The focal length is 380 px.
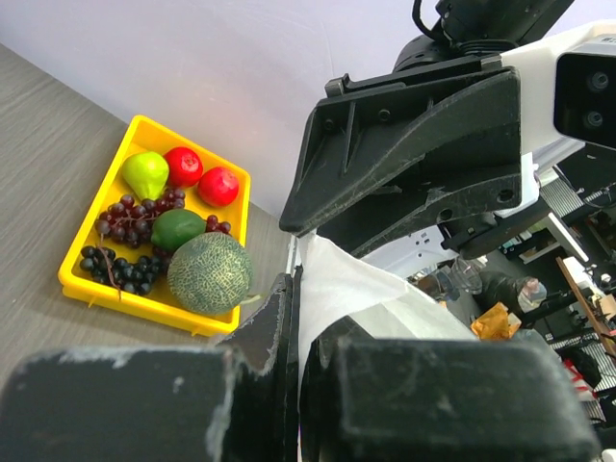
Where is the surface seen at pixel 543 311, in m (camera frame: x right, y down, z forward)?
(2.086, 0.698, 3.330)

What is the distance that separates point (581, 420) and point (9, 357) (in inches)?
21.54

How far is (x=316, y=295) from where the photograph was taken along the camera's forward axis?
111 millimetres

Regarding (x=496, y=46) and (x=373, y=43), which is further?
(x=373, y=43)

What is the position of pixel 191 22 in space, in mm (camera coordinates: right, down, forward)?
(-207, -370, 659)

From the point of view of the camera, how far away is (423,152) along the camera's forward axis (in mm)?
171

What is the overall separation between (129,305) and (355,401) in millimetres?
524

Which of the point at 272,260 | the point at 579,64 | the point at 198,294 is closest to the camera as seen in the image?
the point at 579,64

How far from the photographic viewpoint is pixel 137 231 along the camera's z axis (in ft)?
1.857

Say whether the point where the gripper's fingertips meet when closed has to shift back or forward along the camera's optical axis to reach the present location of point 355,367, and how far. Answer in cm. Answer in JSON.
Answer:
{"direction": "back", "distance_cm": 11.3}

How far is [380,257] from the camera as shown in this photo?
57.8cm

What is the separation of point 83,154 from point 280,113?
36.8 cm

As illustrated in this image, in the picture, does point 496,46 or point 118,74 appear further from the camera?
point 118,74

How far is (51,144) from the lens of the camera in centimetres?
60.9

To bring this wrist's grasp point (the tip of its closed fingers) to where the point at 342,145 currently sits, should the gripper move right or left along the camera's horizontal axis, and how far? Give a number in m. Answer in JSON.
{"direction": "right", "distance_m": 0.020}

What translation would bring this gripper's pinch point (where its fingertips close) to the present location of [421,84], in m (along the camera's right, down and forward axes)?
(0.057, -0.089, 0.029)

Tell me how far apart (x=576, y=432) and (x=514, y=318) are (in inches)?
140.47

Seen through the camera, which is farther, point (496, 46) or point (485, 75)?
point (496, 46)

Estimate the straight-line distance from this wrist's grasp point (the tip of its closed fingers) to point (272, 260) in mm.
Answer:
652

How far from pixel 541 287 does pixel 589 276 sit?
0.447 metres

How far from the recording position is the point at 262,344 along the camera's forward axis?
3.02 inches

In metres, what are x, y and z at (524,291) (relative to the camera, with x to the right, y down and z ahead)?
(1.781, 0.482, 3.103)

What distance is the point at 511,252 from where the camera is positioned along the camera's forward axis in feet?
15.738

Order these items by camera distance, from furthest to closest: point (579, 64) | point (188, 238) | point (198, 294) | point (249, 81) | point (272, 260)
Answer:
point (272, 260) > point (249, 81) > point (188, 238) > point (198, 294) > point (579, 64)

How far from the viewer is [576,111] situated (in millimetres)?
175

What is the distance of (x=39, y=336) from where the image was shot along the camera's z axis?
452mm

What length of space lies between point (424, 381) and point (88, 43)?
33.81 inches
